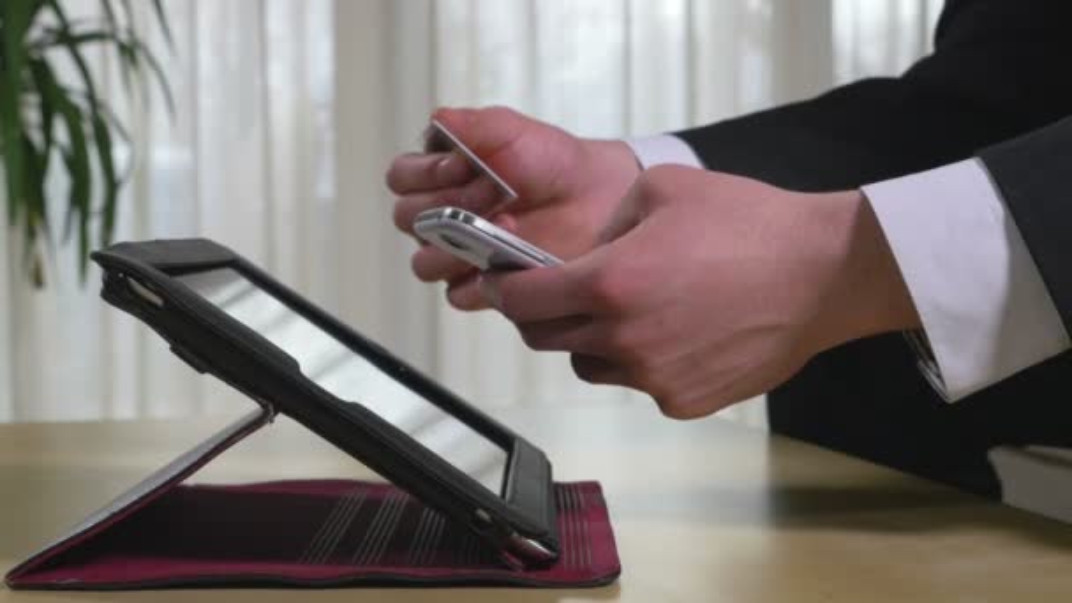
**Question:** what depth is the silver smartphone located at (478, 240) at
[cm]
**Answer:** Somewhere near 73.0 cm.

**Question:** What's the depth to the tablet located at (339, 388)? [cm]
**Answer:** It's 72.8 cm away.

**Question:** Depth to the tablet screen located at (351, 374), please. [cm]
**Answer:** Its depth is about 78.2 cm.

**Question:** What's the as-the-crow-flies distance from the silver smartphone located at (478, 240) to the tablet located at (339, 388)? [cm]
**Answer:** It comes to 7.3 cm.

